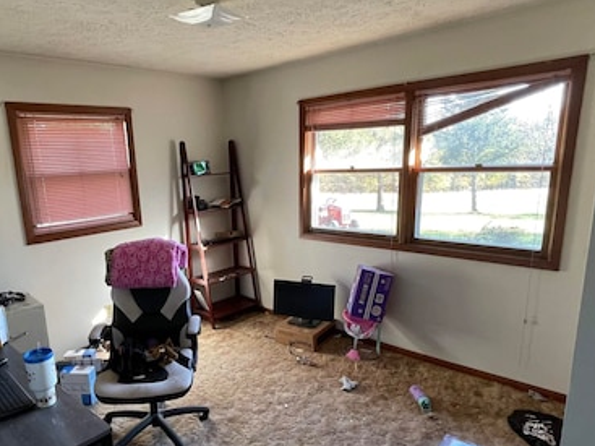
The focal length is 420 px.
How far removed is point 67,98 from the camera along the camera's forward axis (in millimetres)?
3073

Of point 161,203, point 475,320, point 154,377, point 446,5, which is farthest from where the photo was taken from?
point 161,203

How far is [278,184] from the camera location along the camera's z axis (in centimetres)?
411

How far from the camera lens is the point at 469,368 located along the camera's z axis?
327 centimetres

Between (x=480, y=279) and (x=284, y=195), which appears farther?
(x=284, y=195)

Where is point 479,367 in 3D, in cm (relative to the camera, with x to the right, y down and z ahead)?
(128, 107, 323)

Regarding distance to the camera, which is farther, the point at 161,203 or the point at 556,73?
the point at 161,203

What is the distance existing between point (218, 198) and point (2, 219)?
2.11 metres

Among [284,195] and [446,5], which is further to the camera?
[284,195]

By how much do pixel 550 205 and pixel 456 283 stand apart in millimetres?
766

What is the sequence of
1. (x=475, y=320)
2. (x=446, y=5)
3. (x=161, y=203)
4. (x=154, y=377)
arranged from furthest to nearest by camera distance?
(x=161, y=203), (x=475, y=320), (x=446, y=5), (x=154, y=377)

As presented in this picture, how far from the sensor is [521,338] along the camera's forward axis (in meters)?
3.06

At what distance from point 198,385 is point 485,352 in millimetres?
2094

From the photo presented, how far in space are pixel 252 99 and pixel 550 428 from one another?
136 inches

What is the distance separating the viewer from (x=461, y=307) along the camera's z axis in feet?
10.7

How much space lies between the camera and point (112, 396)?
2.02m

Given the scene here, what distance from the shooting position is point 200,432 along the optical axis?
7.89 feet

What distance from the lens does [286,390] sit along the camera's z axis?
9.61 feet

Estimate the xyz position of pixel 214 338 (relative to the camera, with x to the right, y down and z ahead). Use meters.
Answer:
(-0.80, 1.09, 3.75)

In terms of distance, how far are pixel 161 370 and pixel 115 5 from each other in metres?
2.00

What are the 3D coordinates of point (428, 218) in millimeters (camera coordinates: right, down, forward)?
(951, -17, 3388)

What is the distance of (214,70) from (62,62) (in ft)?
4.42

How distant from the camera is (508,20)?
9.56ft
